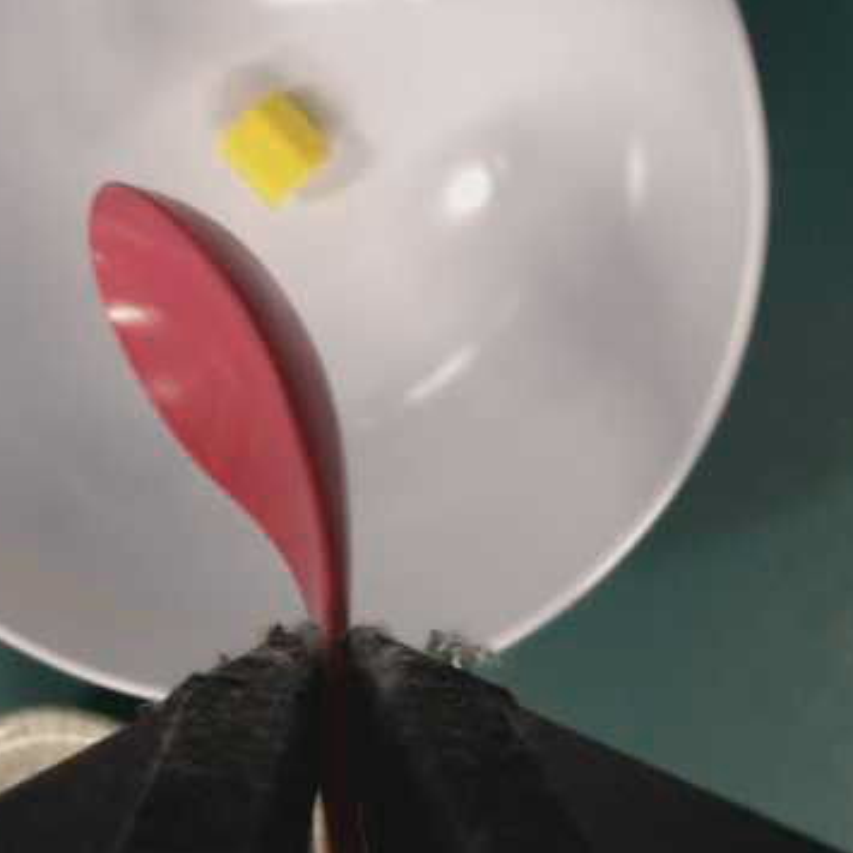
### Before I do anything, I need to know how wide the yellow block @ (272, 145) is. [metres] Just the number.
0.015

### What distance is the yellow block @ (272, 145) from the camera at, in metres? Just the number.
0.259

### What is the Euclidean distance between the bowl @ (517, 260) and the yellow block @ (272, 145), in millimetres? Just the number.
45

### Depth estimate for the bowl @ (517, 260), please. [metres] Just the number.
0.260

